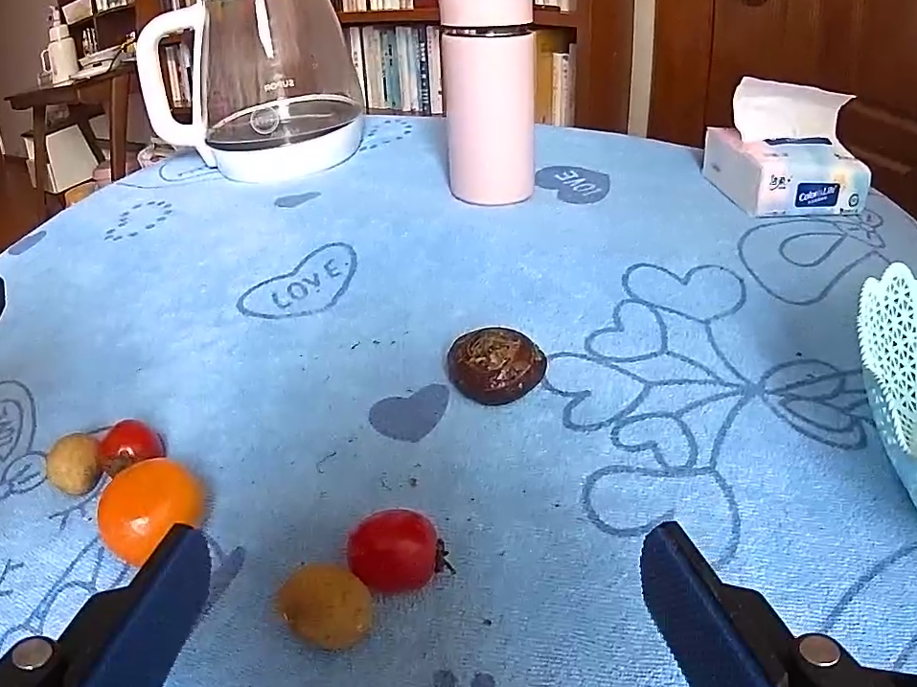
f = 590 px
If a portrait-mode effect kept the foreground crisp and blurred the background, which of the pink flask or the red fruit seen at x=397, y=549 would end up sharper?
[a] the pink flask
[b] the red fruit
[b]
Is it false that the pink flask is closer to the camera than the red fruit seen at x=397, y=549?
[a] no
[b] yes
[b]
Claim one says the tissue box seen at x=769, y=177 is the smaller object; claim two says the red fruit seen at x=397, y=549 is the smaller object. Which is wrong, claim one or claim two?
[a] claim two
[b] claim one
[b]
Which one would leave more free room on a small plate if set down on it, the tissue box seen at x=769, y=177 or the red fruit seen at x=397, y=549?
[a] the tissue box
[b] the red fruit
[b]
